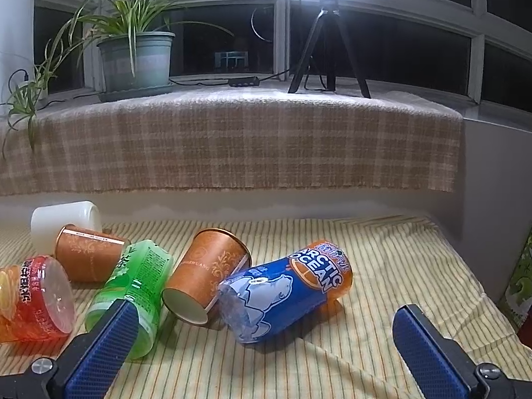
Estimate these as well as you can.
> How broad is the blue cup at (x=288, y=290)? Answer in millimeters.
60 mm
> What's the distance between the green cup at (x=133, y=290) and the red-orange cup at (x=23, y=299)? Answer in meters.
That's roughly 0.109 m.
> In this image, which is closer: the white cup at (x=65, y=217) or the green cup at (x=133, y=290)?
The nearer one is the green cup.
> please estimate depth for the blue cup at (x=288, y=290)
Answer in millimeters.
About 259 mm from the camera.
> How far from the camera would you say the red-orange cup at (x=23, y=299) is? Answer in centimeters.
The depth is 20.5 cm.
